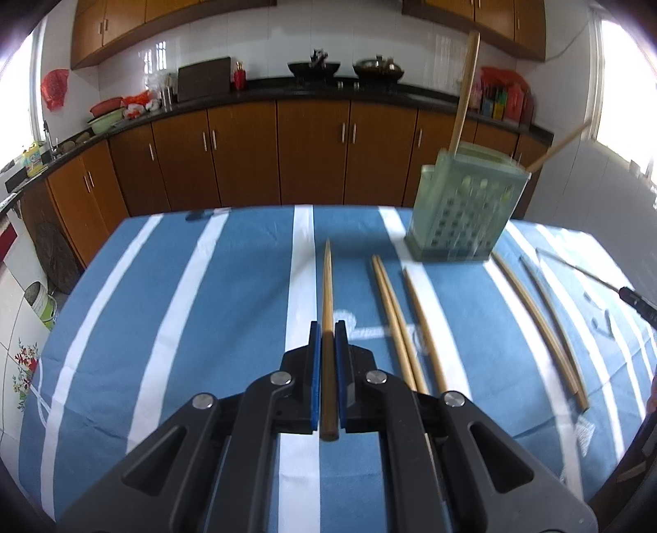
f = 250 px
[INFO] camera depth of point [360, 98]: 1078 mm.
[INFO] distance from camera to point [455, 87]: 1417 mm.
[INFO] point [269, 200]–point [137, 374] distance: 1401 mm.
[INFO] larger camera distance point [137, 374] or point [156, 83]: Point [156, 83].
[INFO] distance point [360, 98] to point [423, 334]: 1266 mm.
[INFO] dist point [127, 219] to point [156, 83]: 1756 mm.
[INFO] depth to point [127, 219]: 362 mm.
